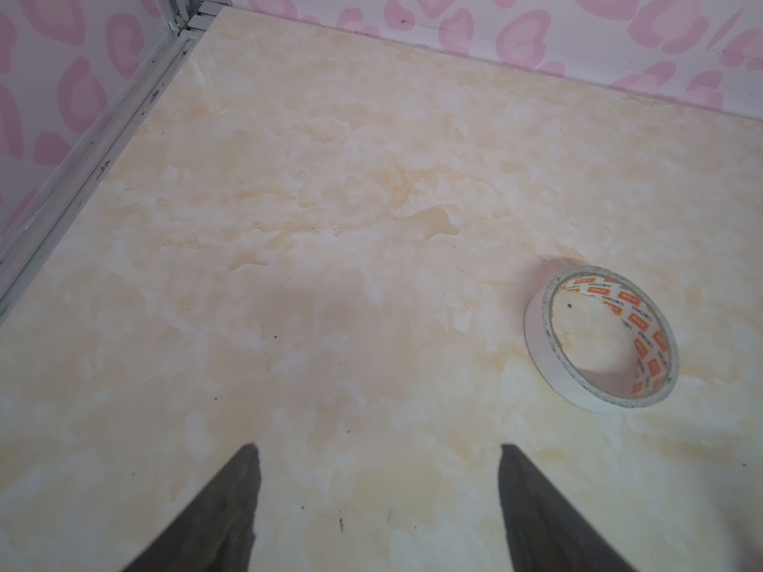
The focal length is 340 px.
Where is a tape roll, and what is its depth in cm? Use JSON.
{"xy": [607, 394], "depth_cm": 20.1}
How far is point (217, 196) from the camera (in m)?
0.27
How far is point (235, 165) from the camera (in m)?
0.28
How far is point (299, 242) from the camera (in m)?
0.26
